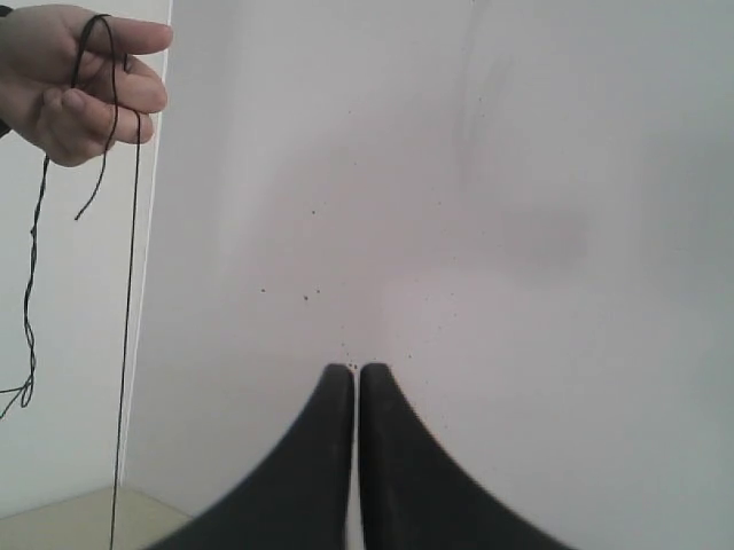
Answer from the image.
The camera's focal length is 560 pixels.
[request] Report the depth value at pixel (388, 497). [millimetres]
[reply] I'd say 69 millimetres.
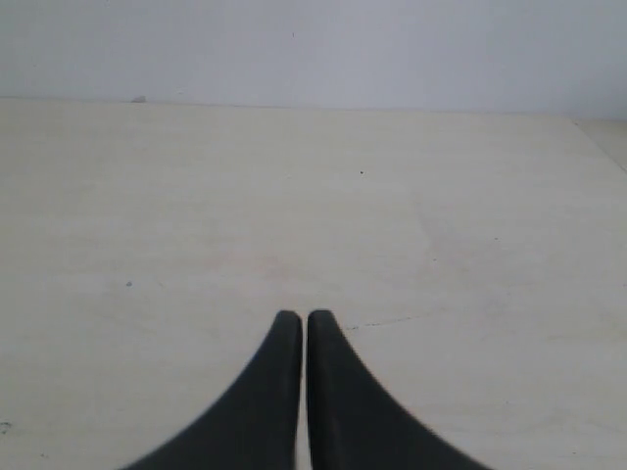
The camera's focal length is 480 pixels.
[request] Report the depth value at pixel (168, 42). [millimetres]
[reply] I'd say 595 millimetres.
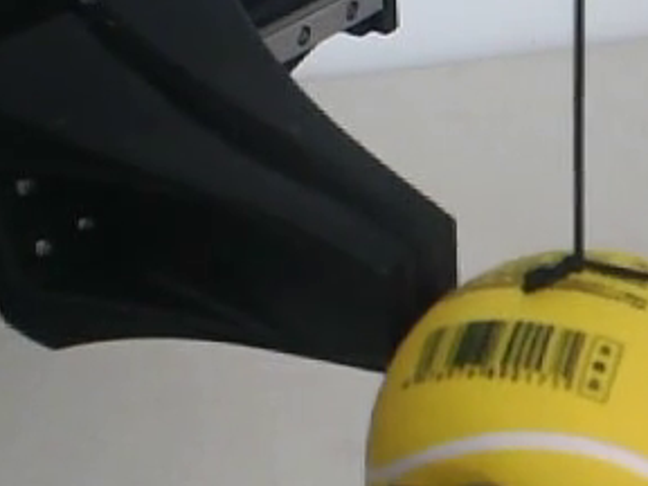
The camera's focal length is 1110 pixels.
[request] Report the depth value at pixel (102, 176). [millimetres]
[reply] I'd say 161 millimetres.
